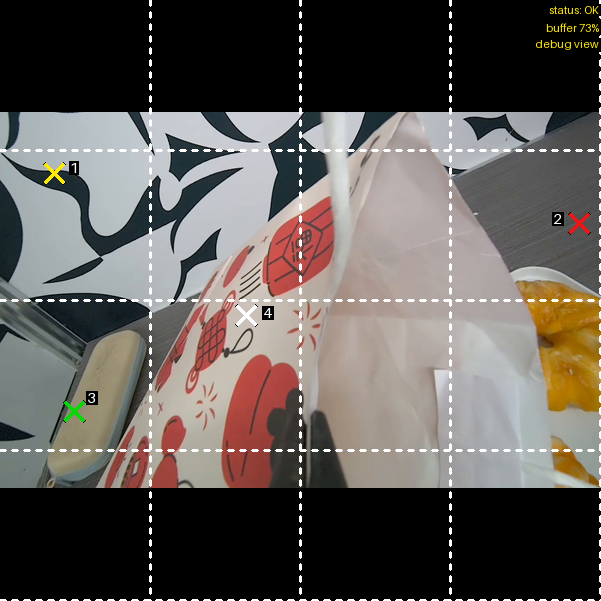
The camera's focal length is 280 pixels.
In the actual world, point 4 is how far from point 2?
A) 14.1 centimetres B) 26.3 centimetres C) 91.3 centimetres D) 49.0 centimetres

D)

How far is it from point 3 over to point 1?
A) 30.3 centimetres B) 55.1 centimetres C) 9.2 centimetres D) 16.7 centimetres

A)

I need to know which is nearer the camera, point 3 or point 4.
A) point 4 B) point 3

A)

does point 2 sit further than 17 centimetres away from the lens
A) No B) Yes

B)

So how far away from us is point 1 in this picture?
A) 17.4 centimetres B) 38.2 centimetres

B)

